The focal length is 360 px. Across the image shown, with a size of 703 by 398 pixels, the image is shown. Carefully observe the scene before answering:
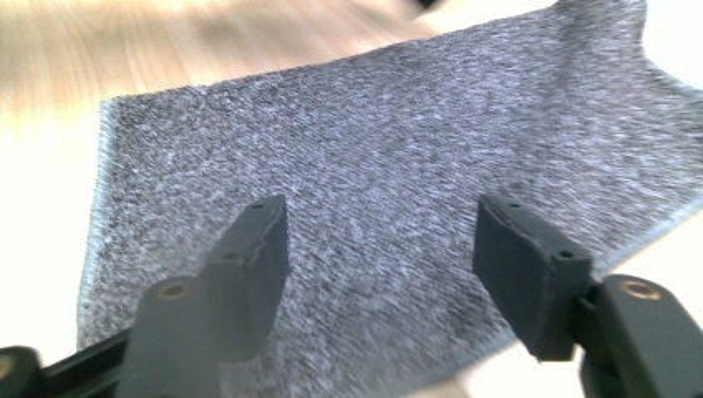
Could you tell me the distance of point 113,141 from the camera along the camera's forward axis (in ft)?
0.56

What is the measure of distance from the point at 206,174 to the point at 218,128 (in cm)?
2.9

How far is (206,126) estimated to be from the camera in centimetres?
17.3

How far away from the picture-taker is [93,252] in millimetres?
137

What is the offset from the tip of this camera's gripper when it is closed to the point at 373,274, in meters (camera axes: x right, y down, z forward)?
(0.000, 0.019, 0.017)

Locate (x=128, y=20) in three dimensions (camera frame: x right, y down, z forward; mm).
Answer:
(-147, -119, 237)

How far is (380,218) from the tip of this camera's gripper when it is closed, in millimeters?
31

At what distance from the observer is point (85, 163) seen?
6.50 inches

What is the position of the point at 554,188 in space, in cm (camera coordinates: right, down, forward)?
(8.6, -0.5, 15.0)

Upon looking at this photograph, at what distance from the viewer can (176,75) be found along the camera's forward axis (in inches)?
7.91

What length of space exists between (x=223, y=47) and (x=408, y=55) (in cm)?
11.1

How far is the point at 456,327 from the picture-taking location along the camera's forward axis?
0.12 metres

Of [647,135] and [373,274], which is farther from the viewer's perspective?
[647,135]

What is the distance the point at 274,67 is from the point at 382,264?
0.435 ft

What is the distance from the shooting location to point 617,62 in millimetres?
199

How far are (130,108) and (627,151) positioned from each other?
0.24 meters

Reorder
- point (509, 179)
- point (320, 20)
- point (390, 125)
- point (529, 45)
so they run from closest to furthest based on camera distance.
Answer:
point (509, 179) < point (390, 125) < point (529, 45) < point (320, 20)

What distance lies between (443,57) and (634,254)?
0.13m

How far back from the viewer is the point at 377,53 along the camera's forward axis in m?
0.20

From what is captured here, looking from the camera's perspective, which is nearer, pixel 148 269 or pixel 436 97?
pixel 148 269

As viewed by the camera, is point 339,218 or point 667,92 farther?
point 667,92

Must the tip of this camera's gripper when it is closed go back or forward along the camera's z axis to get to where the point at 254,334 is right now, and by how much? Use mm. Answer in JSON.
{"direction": "back", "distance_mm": 39}

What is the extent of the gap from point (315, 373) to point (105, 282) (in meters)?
0.08

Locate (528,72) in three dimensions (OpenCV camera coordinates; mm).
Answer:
(96, -69, 194)

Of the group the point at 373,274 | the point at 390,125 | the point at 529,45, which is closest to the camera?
the point at 373,274

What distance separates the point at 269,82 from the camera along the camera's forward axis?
0.628 ft

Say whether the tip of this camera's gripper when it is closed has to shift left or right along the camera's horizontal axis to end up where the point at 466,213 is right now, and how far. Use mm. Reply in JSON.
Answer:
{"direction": "right", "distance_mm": 35}
